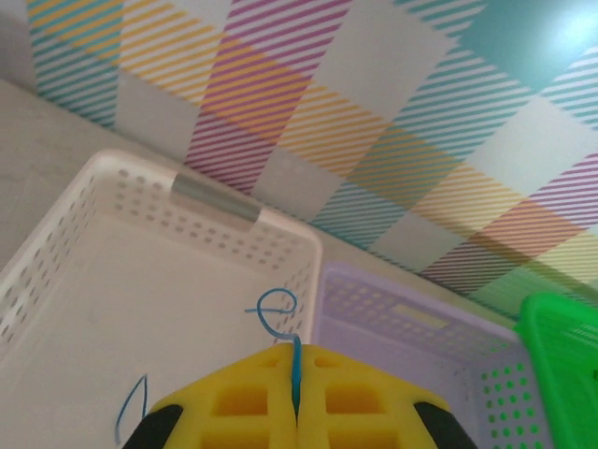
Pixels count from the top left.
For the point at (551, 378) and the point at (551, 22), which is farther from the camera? The point at (551, 378)
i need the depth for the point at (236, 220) 0.34 m
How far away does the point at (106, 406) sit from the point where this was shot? 0.27 m
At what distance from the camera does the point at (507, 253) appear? 0.46 m
